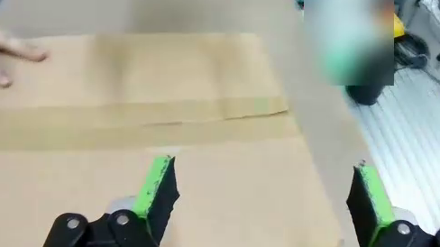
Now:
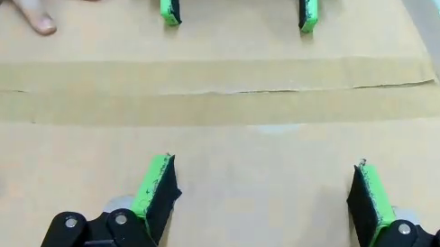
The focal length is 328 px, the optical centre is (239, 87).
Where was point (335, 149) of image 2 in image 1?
[210, 162]
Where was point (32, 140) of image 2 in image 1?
[4, 165]
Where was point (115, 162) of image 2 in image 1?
[64, 177]
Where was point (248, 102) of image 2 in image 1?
[150, 134]
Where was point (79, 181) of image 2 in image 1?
[40, 191]
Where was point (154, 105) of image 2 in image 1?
[87, 138]
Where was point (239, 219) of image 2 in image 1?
hidden
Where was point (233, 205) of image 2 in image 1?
hidden
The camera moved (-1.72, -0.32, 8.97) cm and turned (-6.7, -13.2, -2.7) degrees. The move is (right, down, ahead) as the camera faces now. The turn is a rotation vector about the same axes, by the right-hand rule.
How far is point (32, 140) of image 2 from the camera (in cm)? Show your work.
In image 1: (4, 165)
Lens distortion: too large to triangulate
Estimated depth ≈ 16.3 cm
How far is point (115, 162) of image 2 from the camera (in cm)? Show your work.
In image 1: (64, 177)
Lens distortion: too large to triangulate
Estimated depth ≈ 15.9 cm
